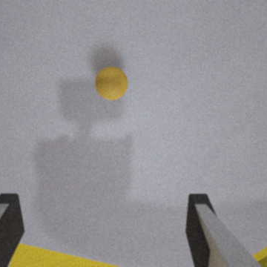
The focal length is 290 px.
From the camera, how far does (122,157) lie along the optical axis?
16.91 inches

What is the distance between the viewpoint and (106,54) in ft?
1.064

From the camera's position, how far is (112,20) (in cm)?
30.2

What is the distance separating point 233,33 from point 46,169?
311 millimetres

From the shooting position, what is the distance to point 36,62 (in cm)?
31.9

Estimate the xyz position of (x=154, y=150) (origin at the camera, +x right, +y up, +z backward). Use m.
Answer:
(0.032, -0.025, -0.429)

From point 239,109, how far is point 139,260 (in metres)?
0.412

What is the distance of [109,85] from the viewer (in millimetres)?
309

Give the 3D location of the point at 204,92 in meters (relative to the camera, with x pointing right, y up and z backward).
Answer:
(0.092, 0.054, -0.375)

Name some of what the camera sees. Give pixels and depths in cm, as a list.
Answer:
- ball (111, 83): 30.8 cm

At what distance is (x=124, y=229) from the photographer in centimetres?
55.1

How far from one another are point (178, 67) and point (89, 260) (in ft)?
5.842

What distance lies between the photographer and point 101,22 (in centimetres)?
30.1

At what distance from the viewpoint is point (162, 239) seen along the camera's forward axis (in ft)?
1.945
